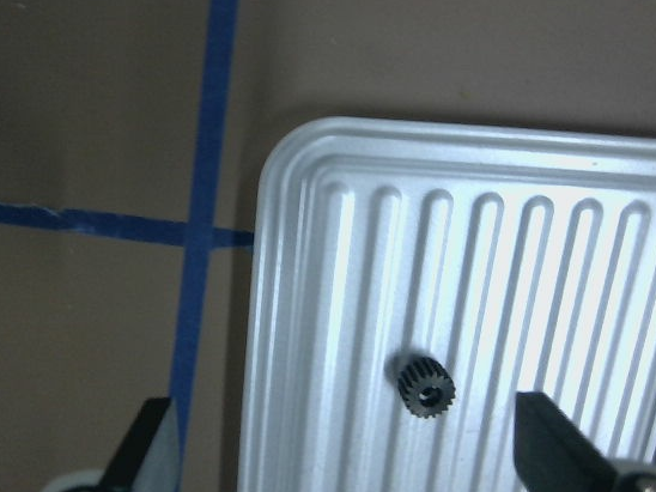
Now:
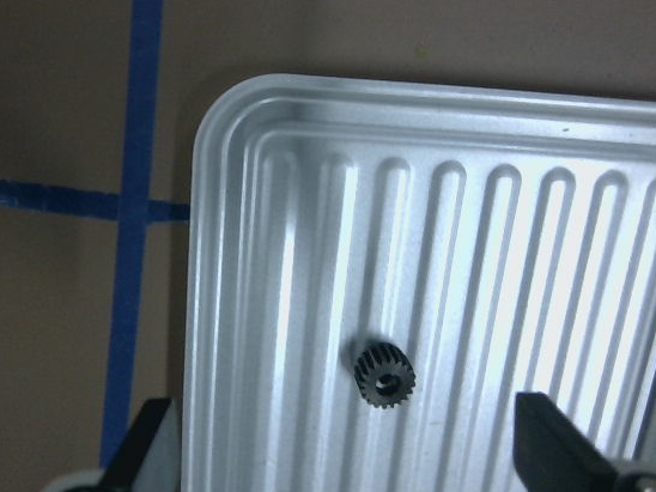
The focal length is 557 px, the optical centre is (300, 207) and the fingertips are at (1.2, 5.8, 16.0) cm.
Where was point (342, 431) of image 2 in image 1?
[385, 439]
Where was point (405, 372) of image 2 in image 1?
[446, 385]
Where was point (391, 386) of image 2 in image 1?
[432, 397]
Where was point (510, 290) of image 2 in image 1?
[542, 309]
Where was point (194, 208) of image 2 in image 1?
[257, 234]
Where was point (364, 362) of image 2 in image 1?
[408, 375]
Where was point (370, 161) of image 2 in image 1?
[417, 192]
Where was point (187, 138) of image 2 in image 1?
[250, 173]
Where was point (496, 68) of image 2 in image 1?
[532, 109]
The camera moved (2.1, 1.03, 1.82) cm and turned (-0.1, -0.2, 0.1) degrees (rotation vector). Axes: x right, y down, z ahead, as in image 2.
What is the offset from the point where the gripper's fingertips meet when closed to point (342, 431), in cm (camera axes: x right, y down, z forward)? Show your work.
Match in image 1: (385, 439)
Lens distortion: small
Without the rotation = (385, 439) rotated by (0.1, 0.2, -0.1) degrees = (387, 438)
Shift in x = 387 - 342 = 45 px
Pixels from centre = 387 - 300 = 87 px
Depth = (focal length × move right - pixels from centre × move ahead) / shift = (557 × 2.1 - 87 × 1.82) / 45 = (1169.7 - 158.34) / 45 = 1011.36 / 45 = 22.5 cm
Right of the camera = (x - centre x) × depth / focal length = (342 - 300) × 22.5 / 557 = 1.7 cm
Down from the camera = (y - centre y) × depth / focal length = (431 - 207) × 22.5 / 557 = 9.0 cm
Offset = (right, down, depth) - fingertips = (1.7, 9.0, 22.5) - (1.2, 5.8, 16.0) = (0.5, 3.2, 6.5) cm
If I closed now, would that point be between the fingertips? no
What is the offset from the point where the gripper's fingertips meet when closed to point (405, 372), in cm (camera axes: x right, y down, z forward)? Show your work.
Match in image 1: (446, 385)
Lens distortion: small
Without the rotation = (446, 385) rotated by (0.1, 0.2, -0.1) degrees = (448, 384)
Shift in x = 448 - 405 = 43 px
Pixels from centre = 448 - 300 = 148 px
Depth = (focal length × move right - pixels from centre × move ahead) / shift = (557 × 2.1 - 148 × 1.82) / 43 = (1169.7 - 269.36) / 43 = 900.34 / 43 = 20.9 cm
Right of the camera = (x - centre x) × depth / focal length = (405 - 300) × 20.9 / 557 = 3.9 cm
Down from the camera = (y - centre y) × depth / focal length = (372 - 207) × 20.9 / 557 = 6.2 cm
Offset = (right, down, depth) - fingertips = (3.9, 6.2, 20.9) - (1.2, 5.8, 16.0) = (2.7, 0.4, 4.9) cm
If I closed now, would that point be between the fingertips? no
